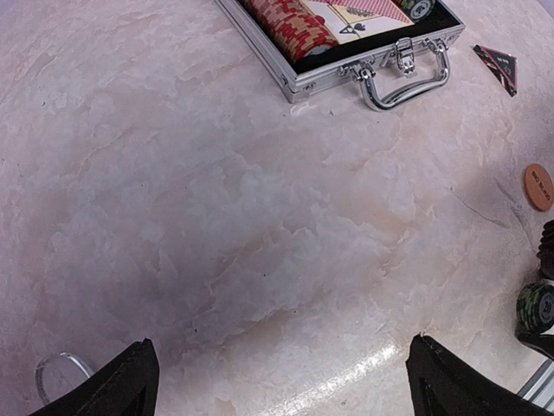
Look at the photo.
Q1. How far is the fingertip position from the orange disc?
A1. ~29.6 centimeters

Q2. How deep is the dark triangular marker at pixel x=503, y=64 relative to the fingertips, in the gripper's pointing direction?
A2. ~23.1 centimeters

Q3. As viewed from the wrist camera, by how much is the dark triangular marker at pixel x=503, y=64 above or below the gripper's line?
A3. up: 12.1 centimeters

